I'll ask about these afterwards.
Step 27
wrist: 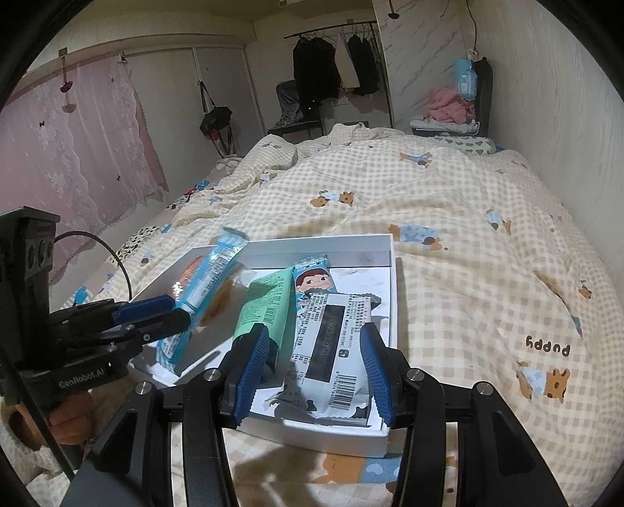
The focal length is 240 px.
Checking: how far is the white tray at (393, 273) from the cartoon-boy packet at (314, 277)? 0.081 meters.
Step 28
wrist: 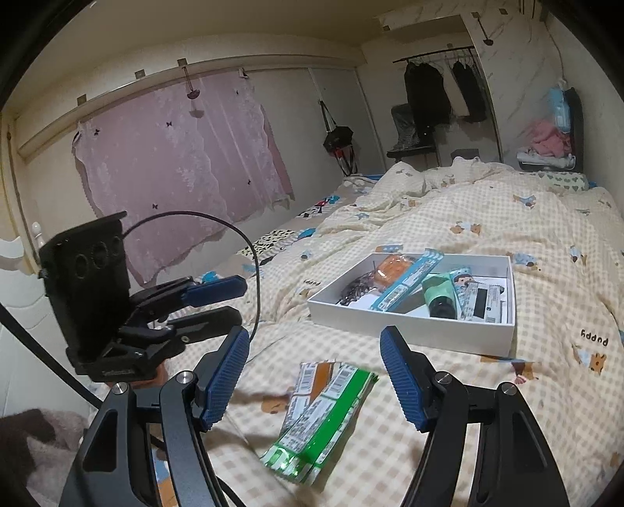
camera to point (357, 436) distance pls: 0.151 meters.
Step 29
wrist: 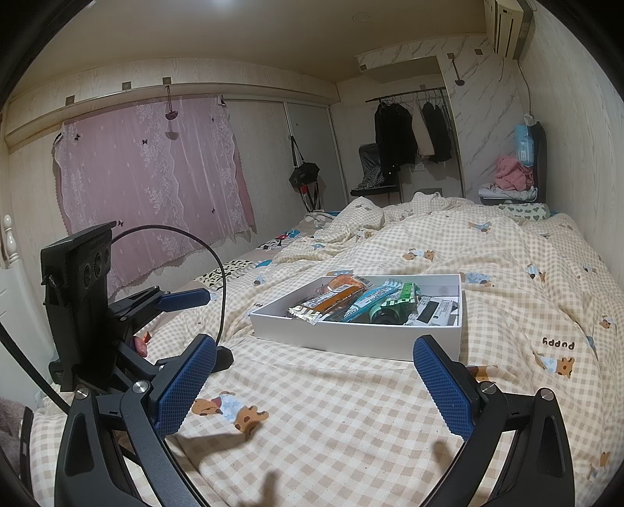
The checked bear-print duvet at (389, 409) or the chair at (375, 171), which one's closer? The checked bear-print duvet.
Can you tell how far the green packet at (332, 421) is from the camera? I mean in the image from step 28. 0.159 meters.
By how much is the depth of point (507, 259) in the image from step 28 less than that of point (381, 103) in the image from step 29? 1.707 meters.
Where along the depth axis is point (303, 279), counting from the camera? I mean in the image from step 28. 0.577 meters.
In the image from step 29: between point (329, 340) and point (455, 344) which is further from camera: Point (329, 340).
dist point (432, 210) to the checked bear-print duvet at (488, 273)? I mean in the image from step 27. 0.134 meters.
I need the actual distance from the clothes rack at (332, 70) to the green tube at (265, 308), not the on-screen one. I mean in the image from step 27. 2.385 meters.
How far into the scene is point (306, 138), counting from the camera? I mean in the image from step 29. 2.321 meters.
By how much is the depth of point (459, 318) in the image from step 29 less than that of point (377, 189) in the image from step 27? 0.207 meters.
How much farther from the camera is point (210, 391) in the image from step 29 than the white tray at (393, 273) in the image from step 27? 0.041 meters.
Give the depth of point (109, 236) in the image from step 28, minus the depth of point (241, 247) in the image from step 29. -1.695 meters.
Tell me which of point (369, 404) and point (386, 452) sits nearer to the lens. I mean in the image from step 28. Point (386, 452).
